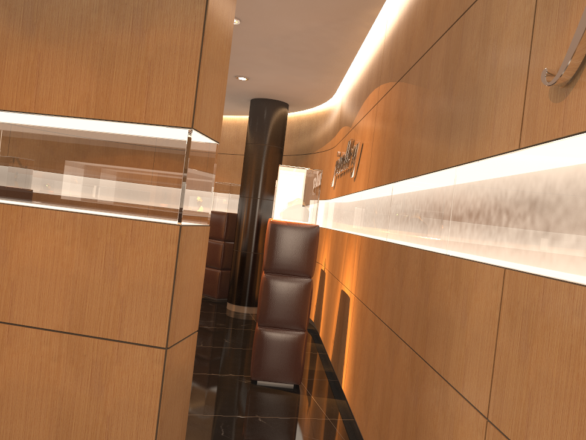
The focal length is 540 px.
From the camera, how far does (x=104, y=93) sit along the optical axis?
227 cm

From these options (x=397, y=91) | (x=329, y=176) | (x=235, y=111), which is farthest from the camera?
(x=235, y=111)

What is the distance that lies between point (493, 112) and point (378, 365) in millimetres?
1944

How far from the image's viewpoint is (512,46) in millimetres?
1966

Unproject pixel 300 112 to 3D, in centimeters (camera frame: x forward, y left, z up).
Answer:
(905, -13, 181)

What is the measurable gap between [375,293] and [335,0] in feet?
7.72

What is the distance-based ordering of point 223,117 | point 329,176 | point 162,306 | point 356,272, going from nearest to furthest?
point 162,306
point 356,272
point 329,176
point 223,117

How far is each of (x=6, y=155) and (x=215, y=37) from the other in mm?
1053

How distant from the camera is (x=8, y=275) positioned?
2.32 metres

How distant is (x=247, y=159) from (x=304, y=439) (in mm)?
5245

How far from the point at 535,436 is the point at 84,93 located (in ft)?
6.86

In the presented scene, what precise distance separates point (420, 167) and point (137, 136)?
1.56 m

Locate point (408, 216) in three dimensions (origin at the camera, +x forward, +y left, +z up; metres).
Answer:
(3.17, -0.68, 0.02)

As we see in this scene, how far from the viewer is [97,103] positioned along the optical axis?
2273 mm

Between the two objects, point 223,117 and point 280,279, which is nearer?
point 280,279

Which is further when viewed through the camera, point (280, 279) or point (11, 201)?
point (280, 279)

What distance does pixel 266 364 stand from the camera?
4837 millimetres

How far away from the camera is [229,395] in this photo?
4.47m

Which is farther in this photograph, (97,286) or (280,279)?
(280,279)

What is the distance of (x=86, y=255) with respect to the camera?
2270 millimetres

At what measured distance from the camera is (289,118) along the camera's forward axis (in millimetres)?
9296

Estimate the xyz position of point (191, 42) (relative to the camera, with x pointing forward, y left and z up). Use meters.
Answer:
(2.22, 0.42, 0.74)

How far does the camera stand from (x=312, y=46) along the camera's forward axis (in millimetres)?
5516
